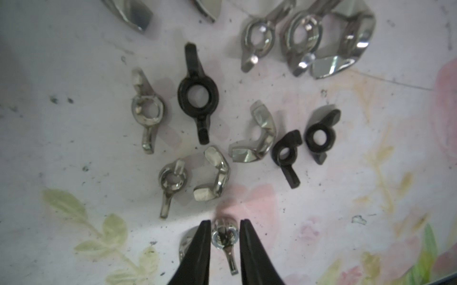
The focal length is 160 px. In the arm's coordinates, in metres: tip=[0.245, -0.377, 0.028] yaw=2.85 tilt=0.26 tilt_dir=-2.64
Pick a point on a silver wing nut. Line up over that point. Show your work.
Silver wing nut: pixel (224, 238)
Spot straight below the gripper: (221, 211)
Offset right in the image ≈ 0.000 m
Offset up in the image ≈ -0.017 m
Image right, in the arm's axes = (cos(yaw), sin(yaw)) = (cos(2.85), sin(2.85)) = (-0.958, 0.287)
Image up, in the arm's axes = (-sin(yaw), cos(yaw)) = (-0.287, -0.958)
Move = offset right × image right + offset up × image up = 0.000 × (-0.958, 0.287) + (-0.017) × (-0.287, -0.958) = (0.005, 0.016) m
Goal = tip + move = (0.245, -0.377) + (0.005, 0.016) = (0.250, -0.361) m
Length of the move = √(0.005² + 0.016²) = 0.017 m
Lined up already (within 0.02 m)? 0.017 < 0.02, so yes
